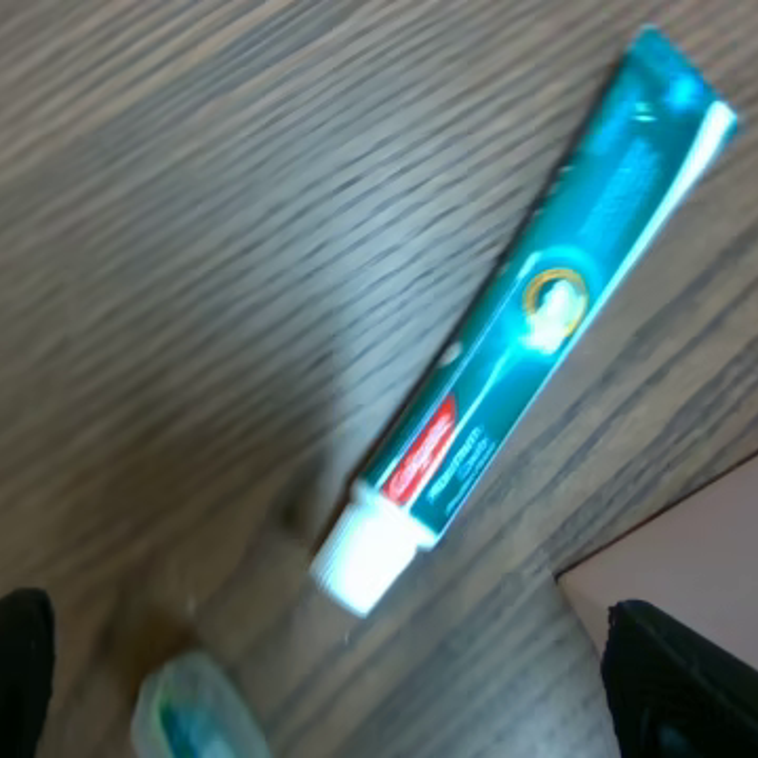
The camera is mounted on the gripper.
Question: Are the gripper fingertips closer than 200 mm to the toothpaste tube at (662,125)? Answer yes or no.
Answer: yes

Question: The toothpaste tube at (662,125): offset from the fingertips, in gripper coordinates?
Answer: right 76 mm, up 56 mm and forward 96 mm

